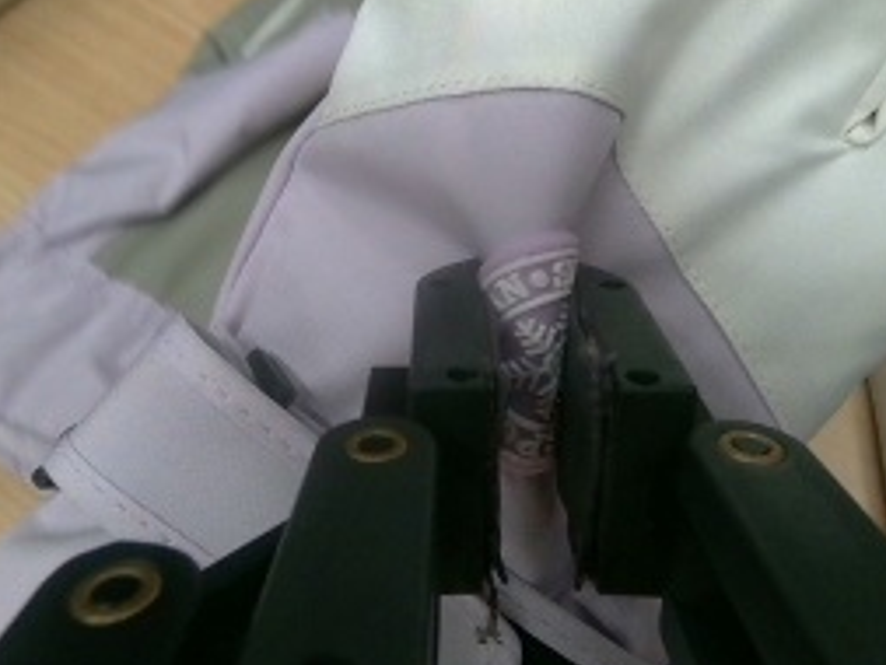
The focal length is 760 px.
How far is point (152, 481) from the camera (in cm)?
9.1
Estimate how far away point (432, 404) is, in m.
0.077
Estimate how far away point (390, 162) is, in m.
0.108
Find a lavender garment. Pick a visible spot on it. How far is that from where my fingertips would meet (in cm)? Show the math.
Where the fingertips would meet: at (503, 337), depth ≈ 11.2 cm
Lavender garment: at (530, 267), depth ≈ 9.7 cm
Ahead = object depth - fingertip depth = 9.7 - 11.2 = -1.5 cm
Right of the fingertips ≈ 0.2 cm
Down from the fingertips ≈ -1.0 cm
Distance = √(ahead² + right² + down²) = √((-1.5)² + 0.2² + (-1.0)²) = 1.8 cm
